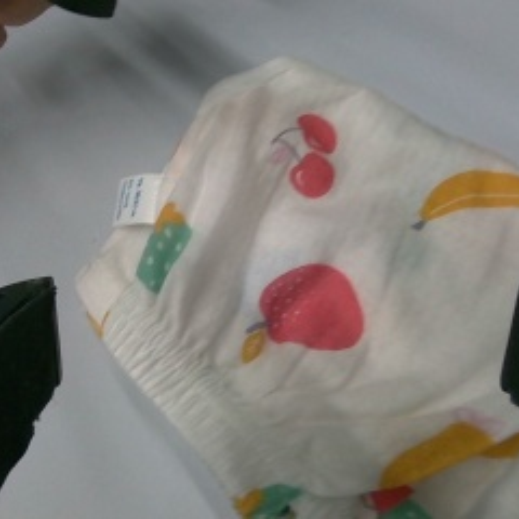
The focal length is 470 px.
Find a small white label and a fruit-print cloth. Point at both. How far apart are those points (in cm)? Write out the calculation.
Small white label: pixel (139, 189), depth ≈ 18.7 cm
Fruit-print cloth: pixel (301, 310), depth ≈ 14.6 cm
Gap across the image ≈ 7.3 cm
Depth gap = 18.7 - 14.6 = 4.1 cm
Distance = √(gap across the image² + depth gap²) = √(7.3² + 4.1²) = 8.4 cm
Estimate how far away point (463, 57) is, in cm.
18.8
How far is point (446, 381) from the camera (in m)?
0.132
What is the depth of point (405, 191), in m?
0.158
